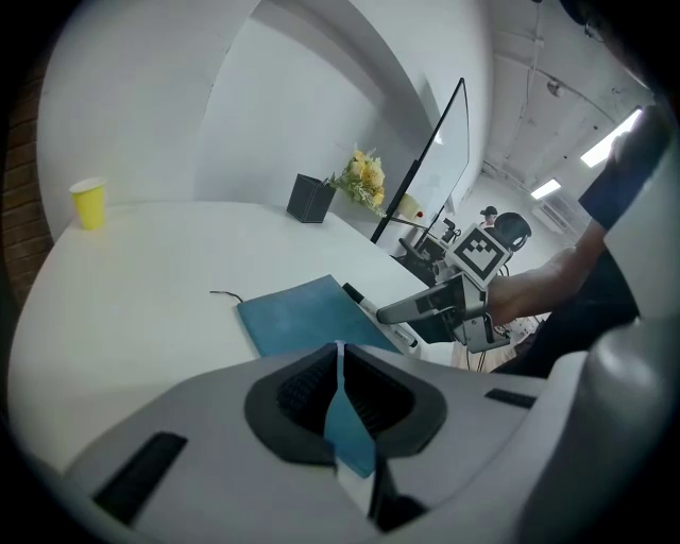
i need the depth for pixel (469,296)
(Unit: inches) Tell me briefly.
The estimated depth of pixel (469,296) from the camera is 6.0 in.
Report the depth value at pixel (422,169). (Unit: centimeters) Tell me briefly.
Pixel (422,169) appears at a camera distance of 70.8 cm.
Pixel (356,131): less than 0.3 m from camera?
no
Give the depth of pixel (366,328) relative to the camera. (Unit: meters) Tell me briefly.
The estimated depth of pixel (366,328) from the camera is 0.222 m.
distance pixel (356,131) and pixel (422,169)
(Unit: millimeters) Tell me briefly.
The real-world distance between pixel (356,131) and pixel (422,169) is approximately 393 mm.
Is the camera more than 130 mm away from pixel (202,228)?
yes
